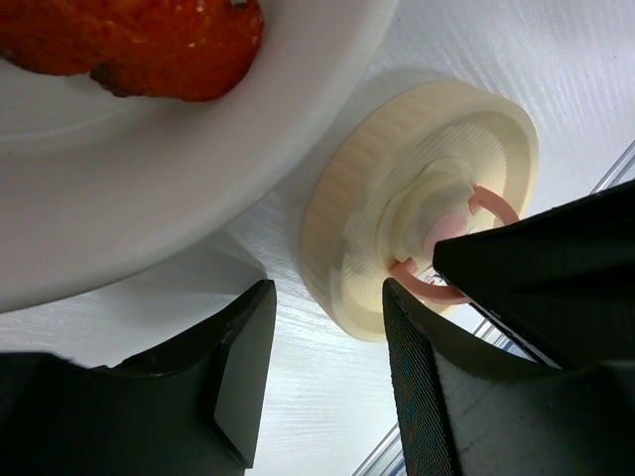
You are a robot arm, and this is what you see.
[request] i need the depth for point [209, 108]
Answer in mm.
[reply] 73 millimeters.
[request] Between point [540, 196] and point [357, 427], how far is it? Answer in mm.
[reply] 191 millimeters.
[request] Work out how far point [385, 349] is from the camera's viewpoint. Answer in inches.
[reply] 8.9 inches.
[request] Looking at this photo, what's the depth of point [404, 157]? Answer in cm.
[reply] 13.1 centimeters.
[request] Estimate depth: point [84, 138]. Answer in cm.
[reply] 8.7 centimeters.
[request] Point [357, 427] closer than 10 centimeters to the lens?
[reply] No.
